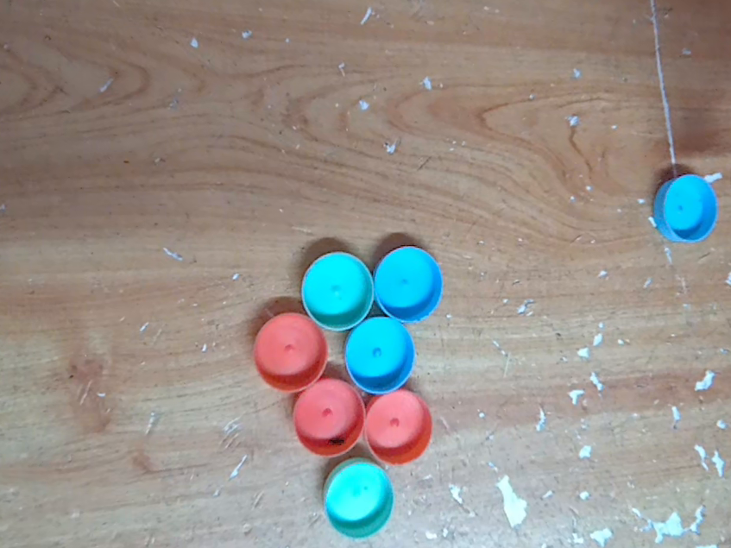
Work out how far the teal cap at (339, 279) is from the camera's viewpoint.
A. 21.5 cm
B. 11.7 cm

A.

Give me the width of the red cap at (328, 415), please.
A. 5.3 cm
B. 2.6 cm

B.

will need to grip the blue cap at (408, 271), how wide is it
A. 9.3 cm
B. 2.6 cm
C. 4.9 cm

B.

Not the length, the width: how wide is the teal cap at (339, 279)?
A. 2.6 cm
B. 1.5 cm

A.

